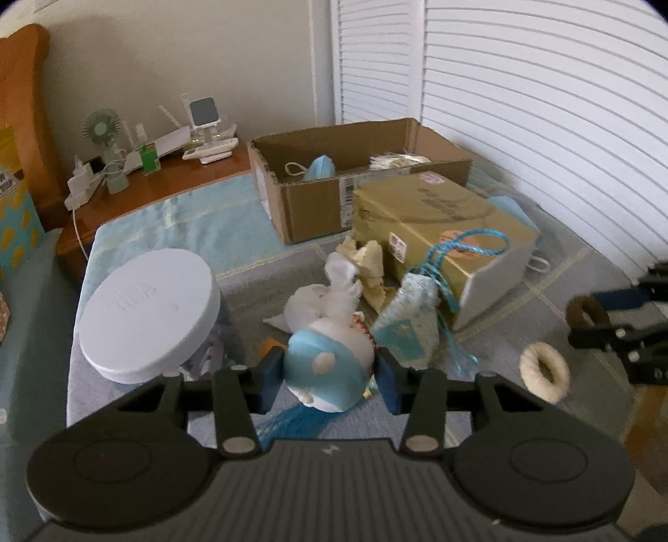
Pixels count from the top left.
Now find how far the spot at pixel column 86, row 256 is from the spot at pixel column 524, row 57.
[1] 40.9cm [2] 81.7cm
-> 2
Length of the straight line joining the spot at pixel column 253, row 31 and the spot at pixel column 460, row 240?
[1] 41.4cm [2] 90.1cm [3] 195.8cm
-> 2
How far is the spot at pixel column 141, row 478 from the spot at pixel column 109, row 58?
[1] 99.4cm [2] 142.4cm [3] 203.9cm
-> 1
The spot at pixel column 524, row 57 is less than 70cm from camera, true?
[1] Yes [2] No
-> 1
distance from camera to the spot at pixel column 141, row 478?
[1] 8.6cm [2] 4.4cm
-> 2
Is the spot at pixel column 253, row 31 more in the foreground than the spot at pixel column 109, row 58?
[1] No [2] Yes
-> 1
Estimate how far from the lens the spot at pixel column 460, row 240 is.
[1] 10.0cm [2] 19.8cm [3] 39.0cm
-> 2
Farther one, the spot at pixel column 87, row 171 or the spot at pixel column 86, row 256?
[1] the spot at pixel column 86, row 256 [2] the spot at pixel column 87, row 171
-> 2
